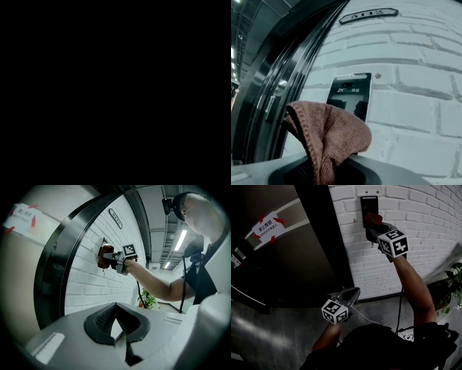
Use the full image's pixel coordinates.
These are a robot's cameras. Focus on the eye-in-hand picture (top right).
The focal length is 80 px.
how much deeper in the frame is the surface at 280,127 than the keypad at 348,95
2.1 centimeters
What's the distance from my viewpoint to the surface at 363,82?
13.7 centimeters
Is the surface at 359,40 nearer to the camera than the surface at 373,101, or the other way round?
the surface at 373,101
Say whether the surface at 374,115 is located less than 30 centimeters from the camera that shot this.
yes
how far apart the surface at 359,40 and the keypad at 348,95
19.7 centimeters
